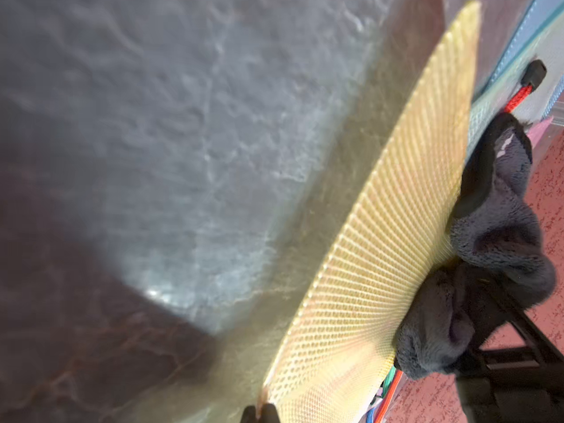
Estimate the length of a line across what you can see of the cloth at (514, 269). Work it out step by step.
Physical size: about 8.6 cm
Edge pixels: (451, 242), (554, 286)
Size in the image = sqrt((554 - 451)^2 + (286 - 242)^2) = 112 px
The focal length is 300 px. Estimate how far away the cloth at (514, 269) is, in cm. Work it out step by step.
Distance from the camera = focal length * physical size / size in the image = 300 * 8.6 / 112 = 23.0 cm
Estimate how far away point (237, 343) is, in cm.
9.1
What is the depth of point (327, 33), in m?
0.06
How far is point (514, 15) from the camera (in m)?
0.13
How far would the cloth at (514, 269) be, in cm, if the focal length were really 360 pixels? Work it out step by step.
Distance from the camera = focal length * physical size / size in the image = 360 * 8.6 / 112 = 27.6 cm
